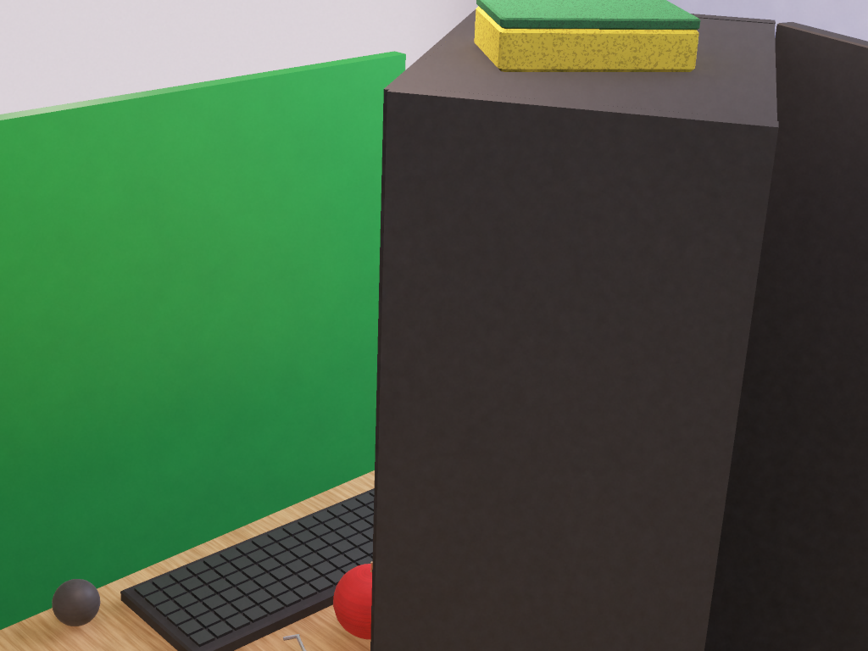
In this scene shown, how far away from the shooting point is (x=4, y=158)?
130.4 cm

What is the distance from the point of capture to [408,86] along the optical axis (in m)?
0.706

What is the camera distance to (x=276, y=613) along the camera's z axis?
1.247 metres

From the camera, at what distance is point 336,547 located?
134.7 centimetres

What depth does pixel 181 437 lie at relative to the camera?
1572mm

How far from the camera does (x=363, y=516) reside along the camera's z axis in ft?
4.599

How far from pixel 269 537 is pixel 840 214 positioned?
27.42 inches

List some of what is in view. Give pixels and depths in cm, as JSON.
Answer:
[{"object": "keyboard", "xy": [258, 581], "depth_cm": 128.8}]

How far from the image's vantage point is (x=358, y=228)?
65.59 inches

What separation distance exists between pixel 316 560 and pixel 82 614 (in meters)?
0.229

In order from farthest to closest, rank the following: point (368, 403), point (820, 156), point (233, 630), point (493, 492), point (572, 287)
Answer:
point (368, 403)
point (233, 630)
point (820, 156)
point (493, 492)
point (572, 287)

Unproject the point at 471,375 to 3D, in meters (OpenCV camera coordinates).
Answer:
(0.021, 0.027, 0.742)

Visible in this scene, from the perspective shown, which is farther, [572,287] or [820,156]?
[820,156]

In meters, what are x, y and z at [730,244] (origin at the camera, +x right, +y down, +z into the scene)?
(0.149, -0.041, 0.682)

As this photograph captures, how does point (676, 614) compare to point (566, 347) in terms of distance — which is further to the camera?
point (676, 614)

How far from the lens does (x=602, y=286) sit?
0.705 metres

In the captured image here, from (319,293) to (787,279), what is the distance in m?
0.806

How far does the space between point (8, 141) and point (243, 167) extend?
0.287 meters
